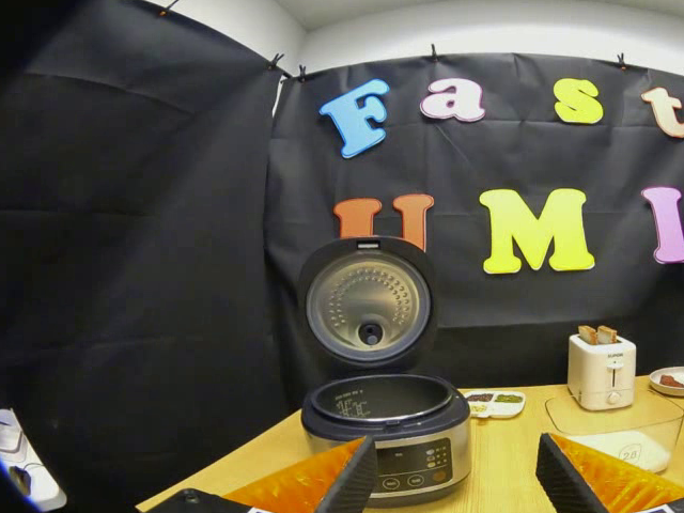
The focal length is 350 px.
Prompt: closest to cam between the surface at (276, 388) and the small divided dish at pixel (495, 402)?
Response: small divided dish at pixel (495, 402)

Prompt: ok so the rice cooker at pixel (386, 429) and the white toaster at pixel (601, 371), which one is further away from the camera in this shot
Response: white toaster

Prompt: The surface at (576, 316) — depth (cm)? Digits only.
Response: 80.1

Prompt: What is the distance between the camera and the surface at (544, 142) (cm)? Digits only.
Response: 89.3

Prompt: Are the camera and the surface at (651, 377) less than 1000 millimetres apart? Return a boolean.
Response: True

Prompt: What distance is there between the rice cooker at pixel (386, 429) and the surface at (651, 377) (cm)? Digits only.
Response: 74.8

